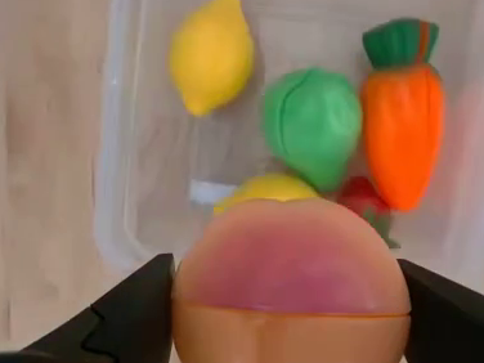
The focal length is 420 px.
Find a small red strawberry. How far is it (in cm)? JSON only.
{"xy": [357, 196], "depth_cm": 21.2}
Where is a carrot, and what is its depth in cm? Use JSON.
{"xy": [400, 97], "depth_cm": 19.3}
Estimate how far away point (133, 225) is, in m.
0.268
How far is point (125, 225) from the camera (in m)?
0.269
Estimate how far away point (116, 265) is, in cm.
27.5
